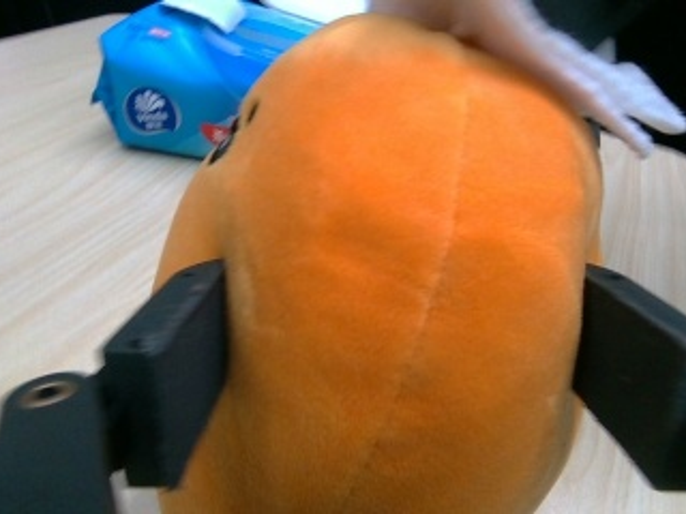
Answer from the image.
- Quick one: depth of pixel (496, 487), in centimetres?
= 7.3
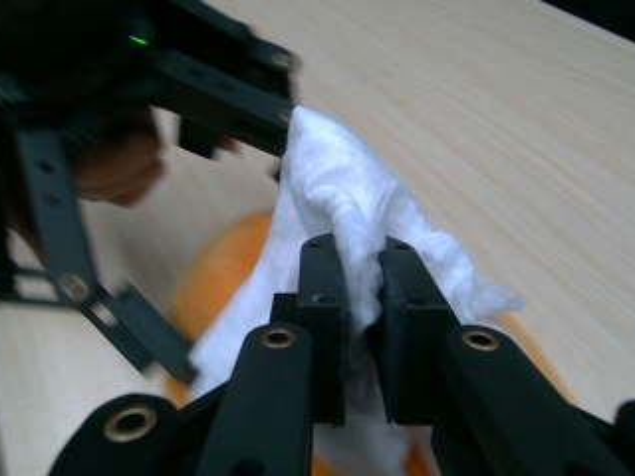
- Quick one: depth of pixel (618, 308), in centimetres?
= 24.0
